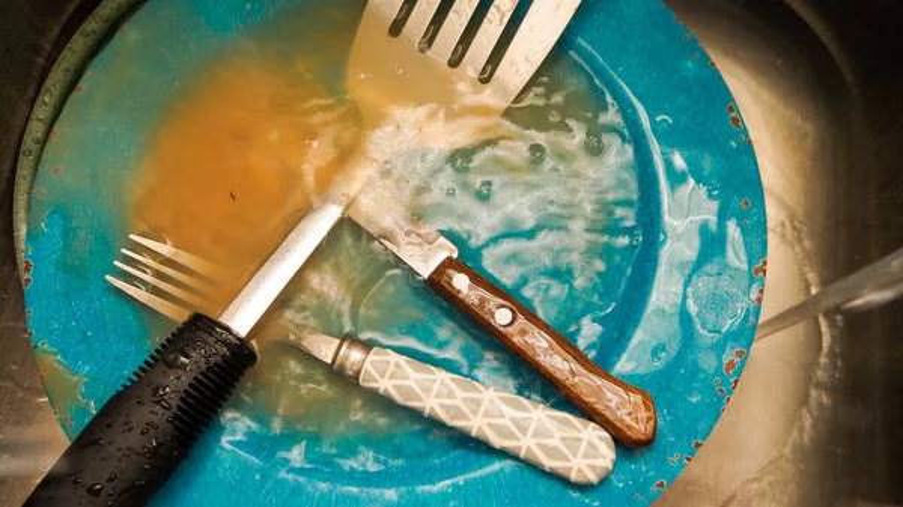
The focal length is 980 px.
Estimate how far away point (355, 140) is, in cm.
38.9
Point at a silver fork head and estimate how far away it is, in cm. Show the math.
Position in the image: (164, 277)
Opposite edges: (113, 261), (208, 291)
Apparent span = √((208 − 113)² + (291 − 261)²) = 100 px
True span ≈ 3.7 cm
Depth = focal length × true span / apparent span = 980 × 3.7 / 100 = 36.3 cm
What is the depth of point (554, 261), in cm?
38.7
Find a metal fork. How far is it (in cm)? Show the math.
Position in the image: (401, 375)
Opposite edges: (116, 262), (608, 465)
Apparent span = √((608 − 116)² + (465 − 262)²) = 532 px
True span ≈ 19.2 cm
Depth = focal length × true span / apparent span = 980 × 19.2 / 532 = 35.4 cm
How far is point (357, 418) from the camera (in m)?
0.370
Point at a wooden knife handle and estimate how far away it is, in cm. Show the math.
Position in the image: (548, 354)
Opposite edges: (440, 267), (653, 438)
Apparent span = √((653 − 440)² + (438 − 267)²) = 273 px
True span ≈ 9.9 cm
Depth = focal length × true span / apparent span = 980 × 9.9 / 273 = 35.5 cm
